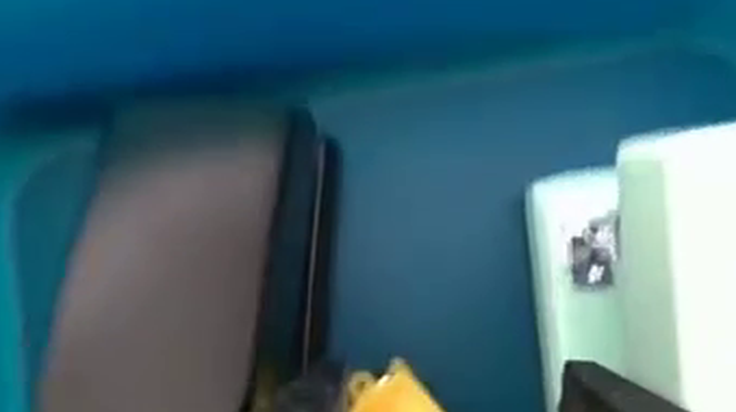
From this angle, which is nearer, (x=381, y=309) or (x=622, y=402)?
(x=622, y=402)

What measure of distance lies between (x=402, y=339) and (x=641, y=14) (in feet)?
0.266

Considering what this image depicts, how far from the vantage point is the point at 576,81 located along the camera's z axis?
0.501ft

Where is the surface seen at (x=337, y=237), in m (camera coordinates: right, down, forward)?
(-0.006, 0.007, 0.146)

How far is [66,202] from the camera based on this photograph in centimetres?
14.5

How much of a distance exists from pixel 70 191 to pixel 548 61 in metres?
0.104

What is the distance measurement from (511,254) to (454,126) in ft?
0.098

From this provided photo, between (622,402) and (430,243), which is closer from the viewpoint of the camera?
(622,402)

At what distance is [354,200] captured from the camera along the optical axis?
0.484ft

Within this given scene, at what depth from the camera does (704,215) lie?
8.3 cm

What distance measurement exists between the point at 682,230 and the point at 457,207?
0.217ft

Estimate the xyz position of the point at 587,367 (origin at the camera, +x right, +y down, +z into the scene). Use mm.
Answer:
(32, 23, 100)

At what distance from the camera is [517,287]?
142 mm

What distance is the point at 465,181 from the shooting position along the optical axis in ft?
0.486

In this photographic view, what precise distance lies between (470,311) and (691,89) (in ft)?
0.221

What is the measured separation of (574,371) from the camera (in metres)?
0.099

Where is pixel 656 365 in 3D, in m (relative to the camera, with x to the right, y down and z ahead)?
(0.037, 0.020, 0.087)

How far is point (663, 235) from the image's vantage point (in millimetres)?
86

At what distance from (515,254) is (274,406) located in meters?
0.074

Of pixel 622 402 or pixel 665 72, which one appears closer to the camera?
pixel 622 402

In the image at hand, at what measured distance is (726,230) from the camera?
0.082m
